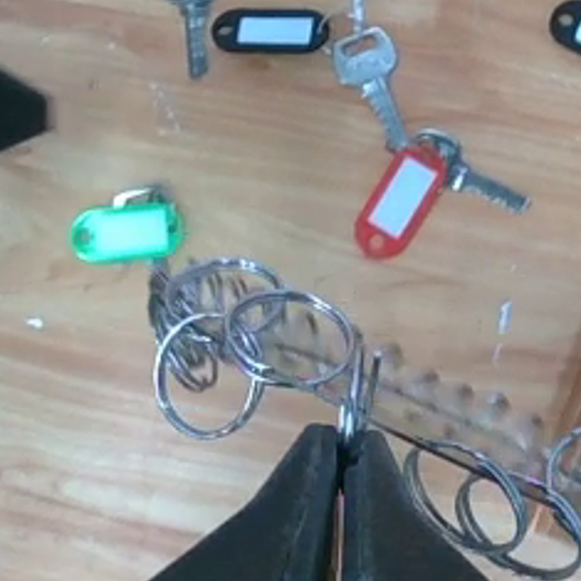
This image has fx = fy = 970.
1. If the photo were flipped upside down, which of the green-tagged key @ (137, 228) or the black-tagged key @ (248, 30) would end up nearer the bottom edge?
The black-tagged key
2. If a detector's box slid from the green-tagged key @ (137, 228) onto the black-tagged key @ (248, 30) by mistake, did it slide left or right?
Right
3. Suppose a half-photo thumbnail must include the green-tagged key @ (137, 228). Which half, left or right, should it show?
Left
